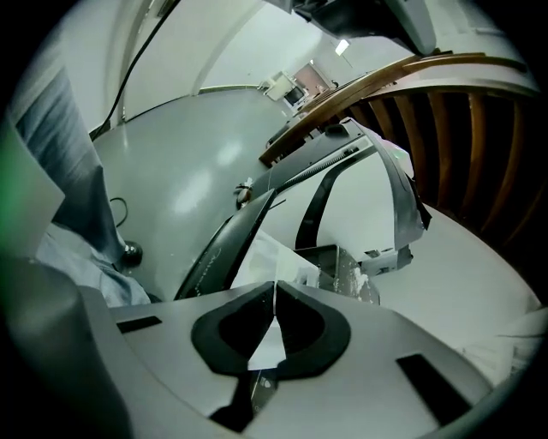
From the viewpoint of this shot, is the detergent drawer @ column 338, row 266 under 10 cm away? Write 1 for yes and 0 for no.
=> 0
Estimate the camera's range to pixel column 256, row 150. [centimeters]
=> Pixel column 256, row 150 sits about 156.0 cm away.
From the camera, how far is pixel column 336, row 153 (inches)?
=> The camera is 19.1 in from pixel column 336, row 153.
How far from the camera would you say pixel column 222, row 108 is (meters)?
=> It's 1.408 m away.
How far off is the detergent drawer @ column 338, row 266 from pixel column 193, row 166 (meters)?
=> Somewhere around 1.186 m.
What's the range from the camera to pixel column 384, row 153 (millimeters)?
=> That's 350 mm.
